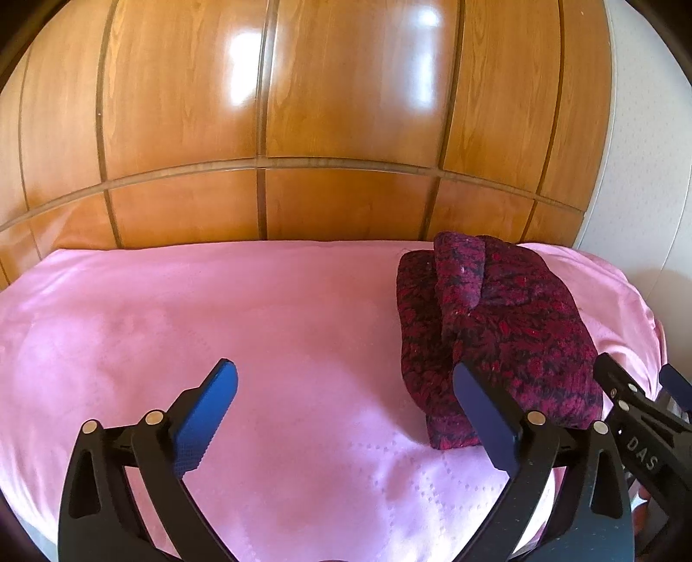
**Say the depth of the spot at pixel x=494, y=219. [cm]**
65.4 cm.

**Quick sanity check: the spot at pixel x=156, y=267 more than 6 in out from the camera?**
Yes.

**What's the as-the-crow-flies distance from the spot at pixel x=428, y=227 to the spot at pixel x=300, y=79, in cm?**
43.9 cm.

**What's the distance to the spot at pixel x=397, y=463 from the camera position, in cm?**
17.6 cm.

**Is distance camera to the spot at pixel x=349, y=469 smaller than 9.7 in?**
Yes.

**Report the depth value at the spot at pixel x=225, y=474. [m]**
0.151 m.

